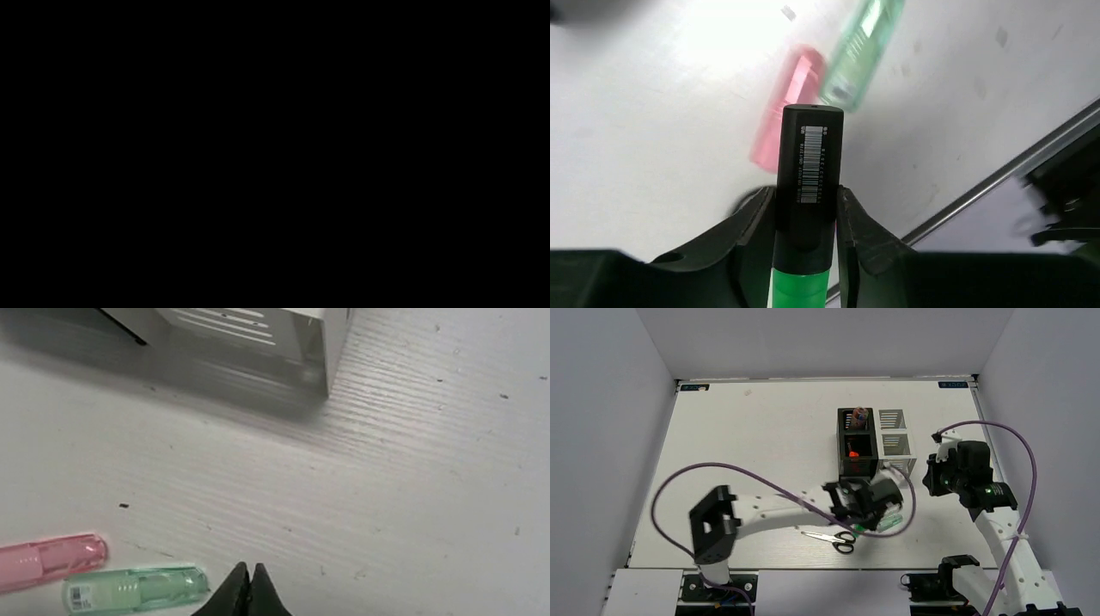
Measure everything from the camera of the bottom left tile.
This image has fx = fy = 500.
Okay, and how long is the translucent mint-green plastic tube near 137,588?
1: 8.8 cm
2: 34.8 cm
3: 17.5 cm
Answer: 1
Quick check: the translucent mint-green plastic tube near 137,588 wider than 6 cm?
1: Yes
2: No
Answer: 2
